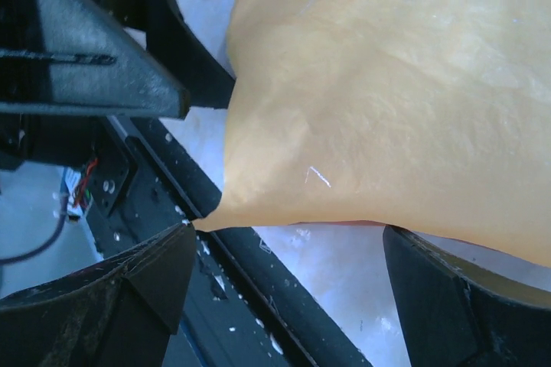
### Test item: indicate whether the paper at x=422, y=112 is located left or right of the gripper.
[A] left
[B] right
B

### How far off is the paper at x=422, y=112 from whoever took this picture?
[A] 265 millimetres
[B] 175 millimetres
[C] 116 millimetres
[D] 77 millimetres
B

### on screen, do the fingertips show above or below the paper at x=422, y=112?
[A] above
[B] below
B

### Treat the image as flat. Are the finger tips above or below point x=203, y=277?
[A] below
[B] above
B

